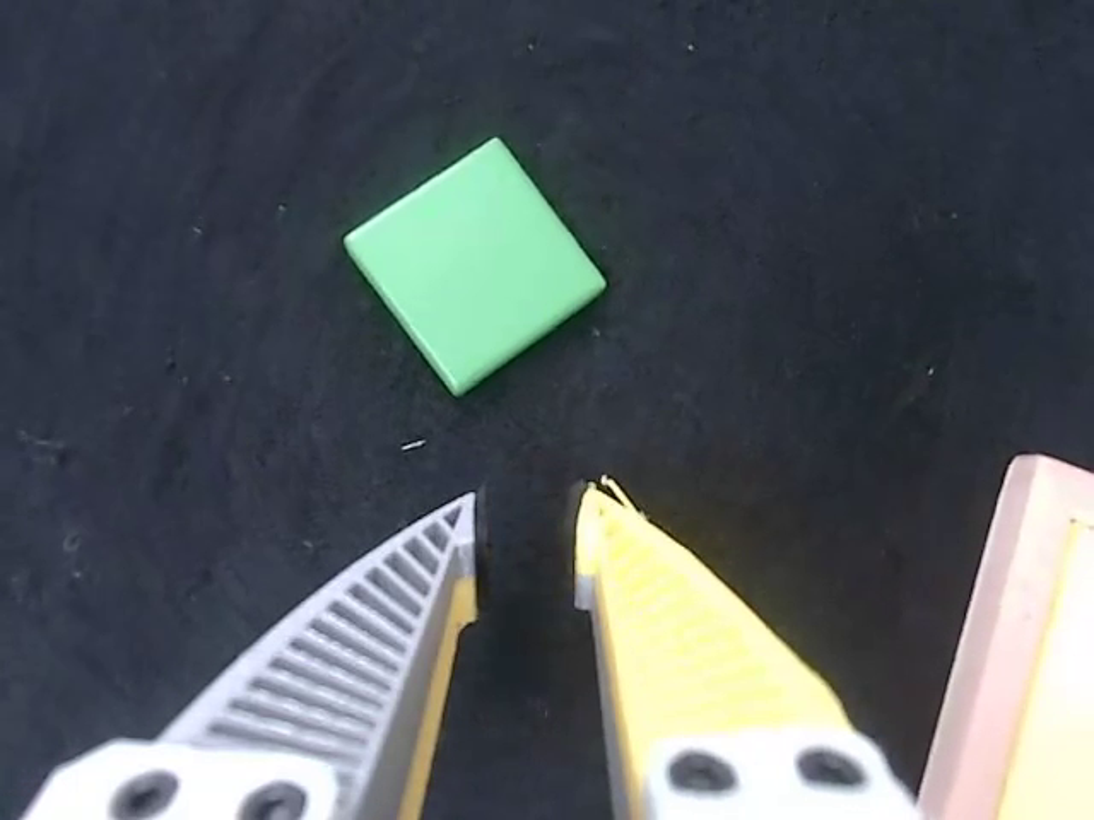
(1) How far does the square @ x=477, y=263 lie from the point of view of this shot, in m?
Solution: 0.142
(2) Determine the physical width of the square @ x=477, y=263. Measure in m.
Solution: 0.035
